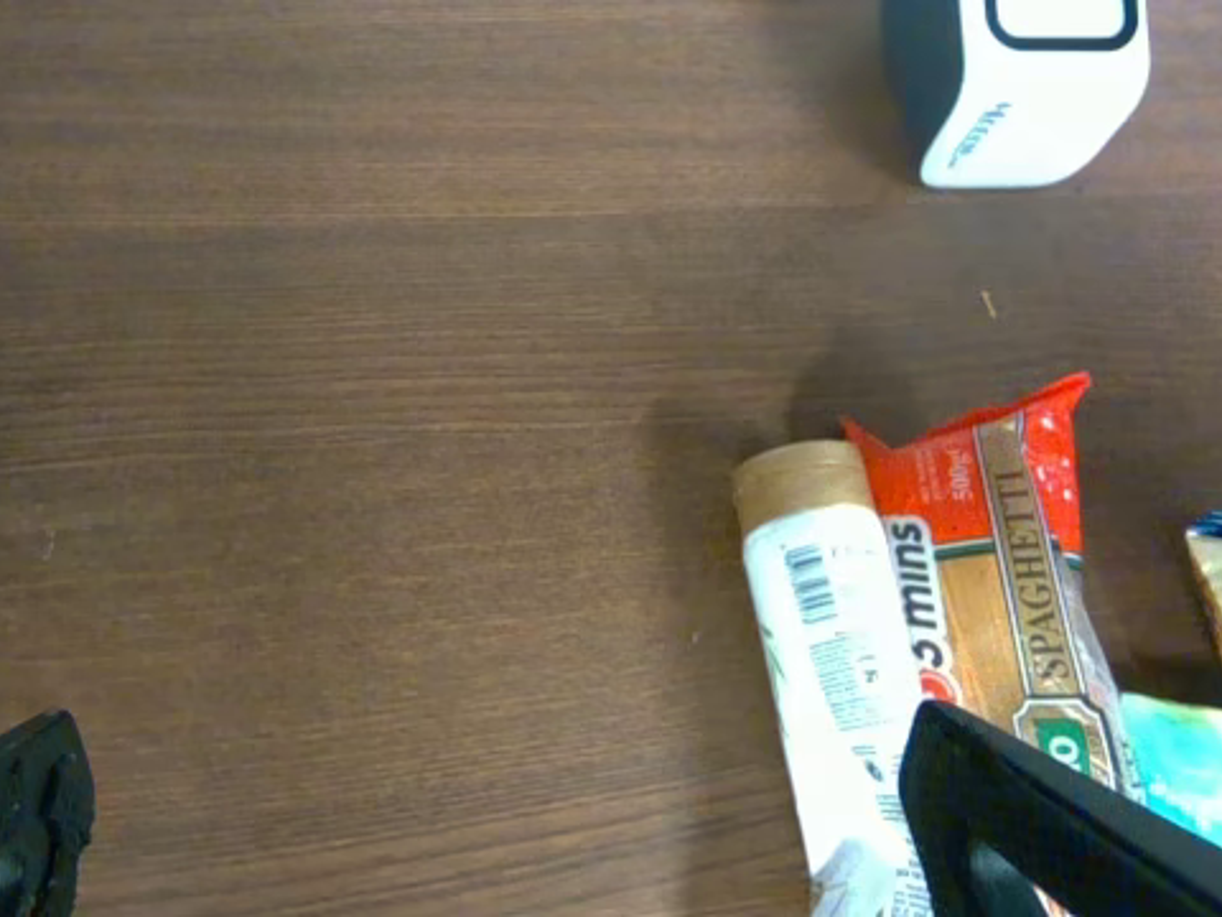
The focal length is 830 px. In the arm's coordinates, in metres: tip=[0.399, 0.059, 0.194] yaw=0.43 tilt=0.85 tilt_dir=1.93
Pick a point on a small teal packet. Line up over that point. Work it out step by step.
Small teal packet: pixel (1197, 742)
Going straight down, the gripper lands at: (448, 784)
Error right in the picture ≈ 0.260 m
Error up in the picture ≈ 0.015 m
Picture right, in the arm's axes = (cos(yaw), sin(yaw)) = (cos(0.43), sin(0.43)) = (0.909, 0.417)
Picture up, in the arm's axes = (-sin(yaw), cos(yaw)) = (-0.417, 0.909)
Move = error right × picture right + error up × picture up = 0.260 × (0.909, 0.417) + 0.015 × (-0.417, 0.909) = (0.230, 0.122) m
Target = tip + move = (0.399, 0.059) + (0.230, 0.122) = (0.629, 0.181) m
Distance to move = √(0.230² + 0.122²) = 0.260 m
Lined up before moving (within 0.02 m)? 0.260 ≥ 0.02, so no
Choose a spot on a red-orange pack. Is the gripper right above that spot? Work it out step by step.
Red-orange pack: pixel (976, 492)
Going straight down, the gripper lands at: (448, 784)
Error right in the picture ≈ 0.184 m
Error up in the picture ≈ 0.098 m
Picture right, in the arm's axes = (cos(yaw), sin(yaw)) = (cos(0.43), sin(0.43)) = (0.909, 0.417)
Picture up, in the arm's axes = (-sin(yaw), cos(yaw)) = (-0.417, 0.909)
Move = error right × picture right + error up × picture up = 0.184 × (0.909, 0.417) + 0.098 × (-0.417, 0.909) = (0.126, 0.166) m
Target = tip + move = (0.399, 0.059) + (0.126, 0.166) = (0.525, 0.225) m
Distance to move = √(0.126² + 0.166²) = 0.208 m
Lined up (within 0.02 m)? 0.208 ≥ 0.02, so no
